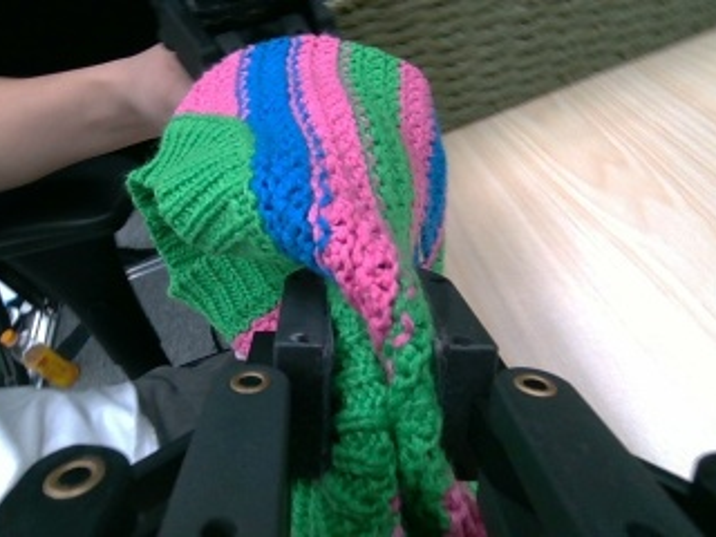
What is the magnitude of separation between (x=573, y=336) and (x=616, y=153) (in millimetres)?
140

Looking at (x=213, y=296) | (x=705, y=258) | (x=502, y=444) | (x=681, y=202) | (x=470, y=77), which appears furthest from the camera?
(x=470, y=77)

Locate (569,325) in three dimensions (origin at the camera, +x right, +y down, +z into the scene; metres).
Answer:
(0.107, 0.029, 0.259)

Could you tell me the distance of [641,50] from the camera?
0.370 m

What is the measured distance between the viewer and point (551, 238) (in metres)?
0.296

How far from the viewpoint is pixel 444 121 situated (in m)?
0.375

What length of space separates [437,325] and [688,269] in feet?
0.762

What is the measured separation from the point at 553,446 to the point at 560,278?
0.761 feet

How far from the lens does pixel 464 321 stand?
8.8 centimetres

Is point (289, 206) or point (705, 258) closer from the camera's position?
point (289, 206)

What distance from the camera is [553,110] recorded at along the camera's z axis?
365mm

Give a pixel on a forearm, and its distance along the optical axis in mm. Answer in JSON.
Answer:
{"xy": [10, 106], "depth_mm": 319}

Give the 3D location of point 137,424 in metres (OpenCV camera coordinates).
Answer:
(-0.176, 0.124, 0.372)

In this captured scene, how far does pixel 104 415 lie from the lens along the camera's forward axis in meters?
0.383

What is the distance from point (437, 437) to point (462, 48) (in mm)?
317

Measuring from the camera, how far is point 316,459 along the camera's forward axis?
82mm

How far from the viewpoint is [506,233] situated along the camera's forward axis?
30.7cm

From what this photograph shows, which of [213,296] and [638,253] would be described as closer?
[213,296]
